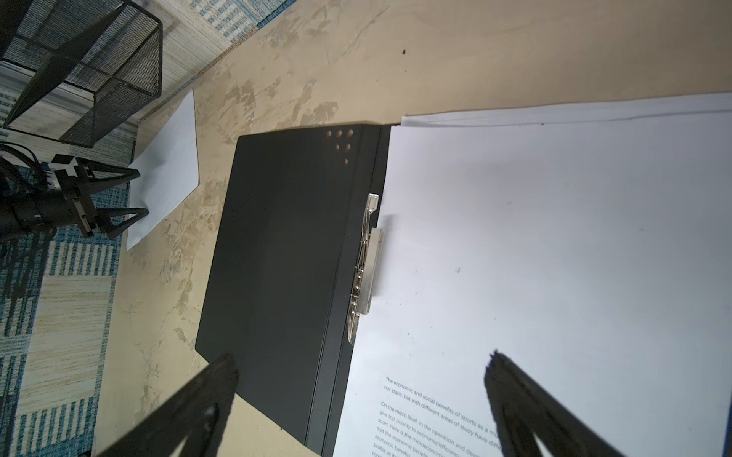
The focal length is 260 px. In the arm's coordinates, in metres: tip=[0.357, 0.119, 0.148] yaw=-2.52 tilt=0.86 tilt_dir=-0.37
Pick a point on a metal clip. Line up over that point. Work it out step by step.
Metal clip: at (366, 269)
Going straight down, the gripper lands at: (447, 327)
Gap right in the image ≈ -0.060 m
Gap up in the image ≈ 0.044 m
Image right, in the arm's axes = (cos(yaw), sin(yaw)) = (cos(-2.52), sin(-2.52)) = (-0.813, -0.582)
Image up, in the arm's axes = (-sin(yaw), cos(yaw)) = (0.582, -0.813)
Move = gap right × image right + gap up × image up = -0.060 × (-0.813, -0.582) + 0.044 × (0.582, -0.813) = (0.074, -0.001) m
New position = tip + move = (0.357, 0.119) + (0.074, -0.001) = (0.431, 0.118) m
Distance to move = √(0.074² + (-0.001)²) = 0.074 m
Lined up before moving (within 0.02 m)? 0.074 ≥ 0.02, so no
